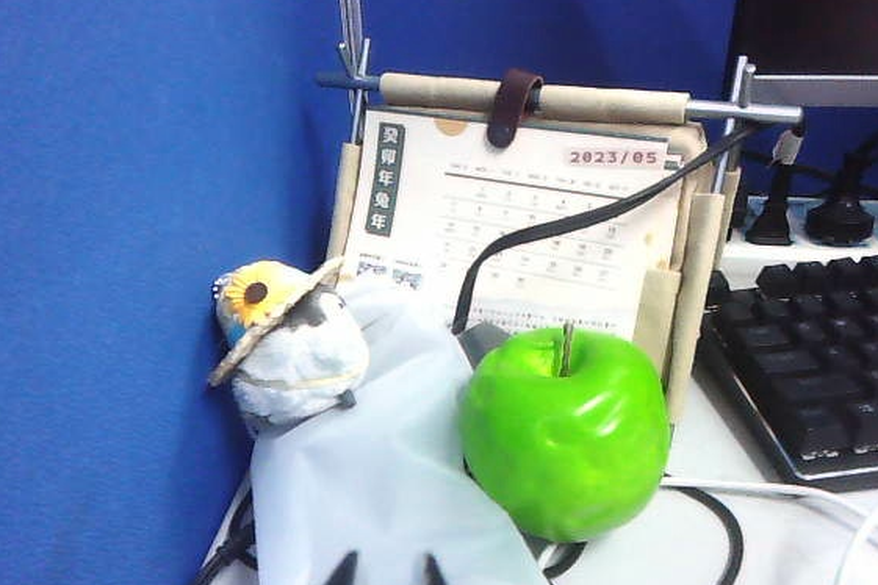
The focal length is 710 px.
From the jaws, the green apple is off to the right as seen in the photo.
The green apple is the target; the vertical direction the keyboard at (x=827, y=355) needs to travel in the image is down.
Moving the keyboard at (x=827, y=355) over to the green apple requires a horizontal shift in the frame to the left.
